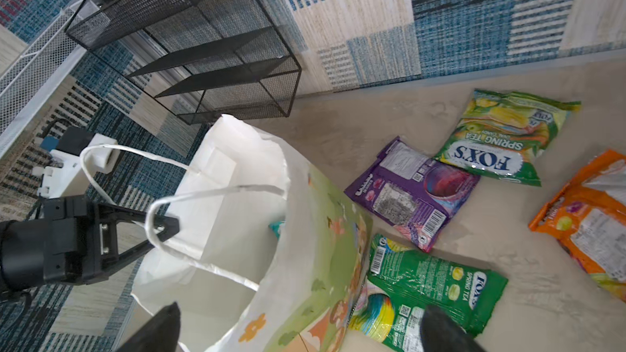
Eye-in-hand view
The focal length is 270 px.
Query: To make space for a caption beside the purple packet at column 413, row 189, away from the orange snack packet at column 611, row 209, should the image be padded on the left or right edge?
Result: Left
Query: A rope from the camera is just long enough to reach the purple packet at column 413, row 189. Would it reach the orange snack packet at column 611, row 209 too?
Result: Yes
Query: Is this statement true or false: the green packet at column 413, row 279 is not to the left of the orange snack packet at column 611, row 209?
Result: False
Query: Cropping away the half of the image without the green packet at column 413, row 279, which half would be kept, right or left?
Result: Right
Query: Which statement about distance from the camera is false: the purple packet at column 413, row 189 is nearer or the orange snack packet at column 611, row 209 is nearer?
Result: The purple packet is nearer
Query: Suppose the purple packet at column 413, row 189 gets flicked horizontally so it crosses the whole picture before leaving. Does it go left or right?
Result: Left
